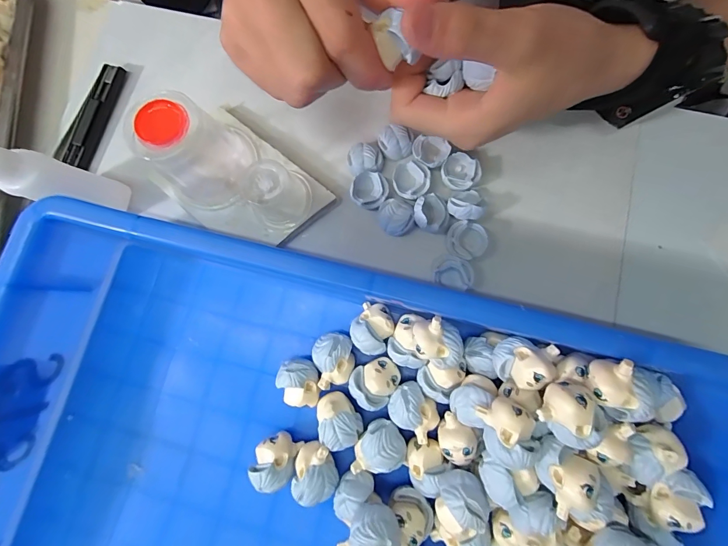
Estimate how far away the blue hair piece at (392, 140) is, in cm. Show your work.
Endpoints: (393, 124), (393, 161)
Physical size ≈ 2.5 cm
Apparent size = 161 - 124 = 37 px
Focal length ≈ 370 px
Depth = focal length · physical size / apparent size = 370 · 2.5 / 37 = 25.0 cm
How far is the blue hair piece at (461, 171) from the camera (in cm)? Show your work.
Endpoints: (440, 172), (481, 172)
Physical size ≈ 2.7 cm
Apparent size = 481 - 440 = 41 px
Depth = focal length · physical size / apparent size = 370 · 2.7 / 41 = 24.4 cm
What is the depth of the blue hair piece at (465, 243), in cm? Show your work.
Endpoints: (446, 241), (489, 241)
Physical size ≈ 2.6 cm
Apparent size = 489 - 446 = 43 px
Depth = focal length · physical size / apparent size = 370 · 2.6 / 43 = 22.4 cm
